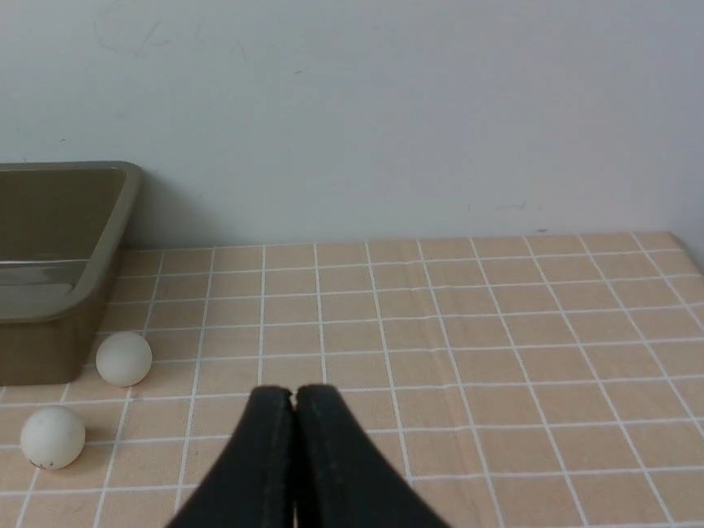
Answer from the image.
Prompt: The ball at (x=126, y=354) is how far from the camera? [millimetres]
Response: around 525 millimetres

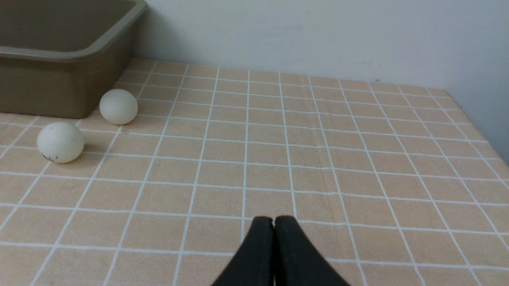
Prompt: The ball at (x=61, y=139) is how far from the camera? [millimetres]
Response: around 334 millimetres

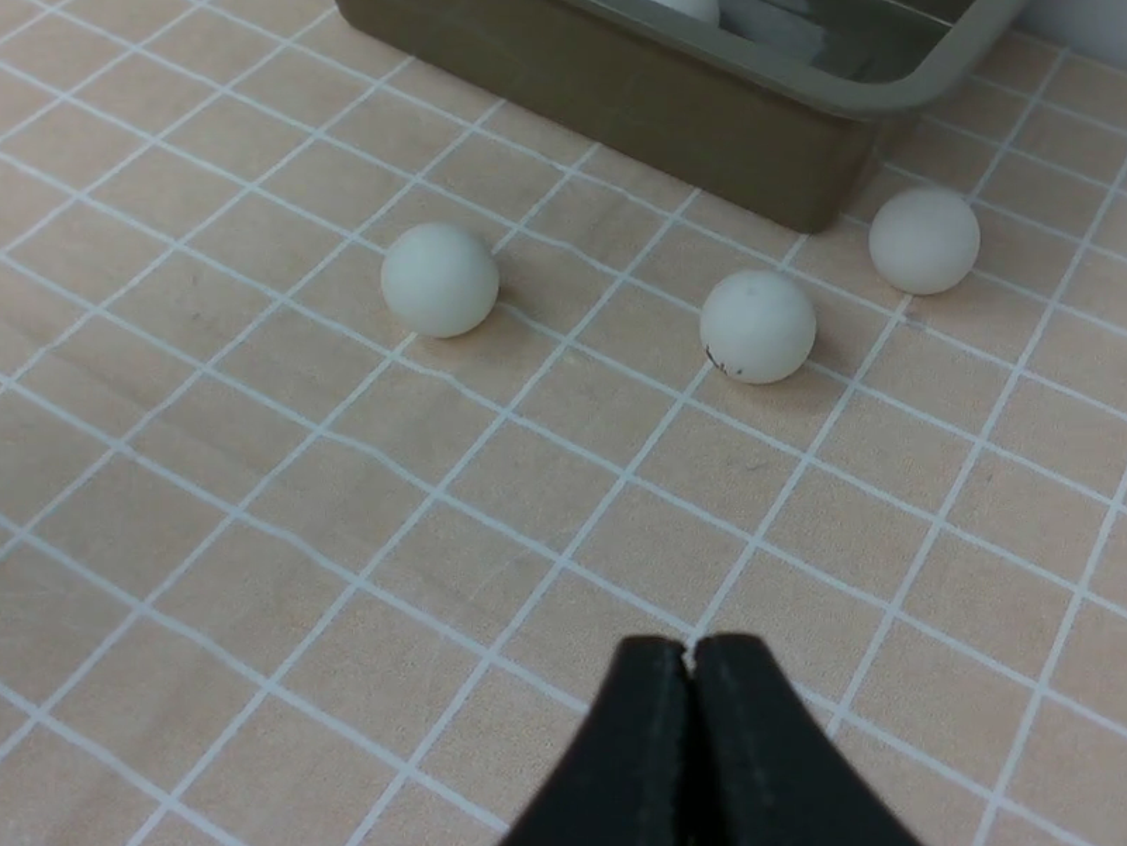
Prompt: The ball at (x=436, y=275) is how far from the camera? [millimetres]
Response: around 426 millimetres

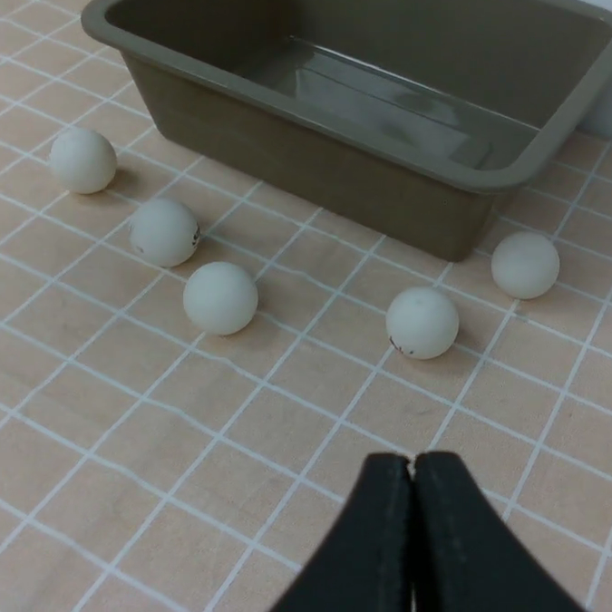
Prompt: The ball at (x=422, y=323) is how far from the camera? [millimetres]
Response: around 433 millimetres

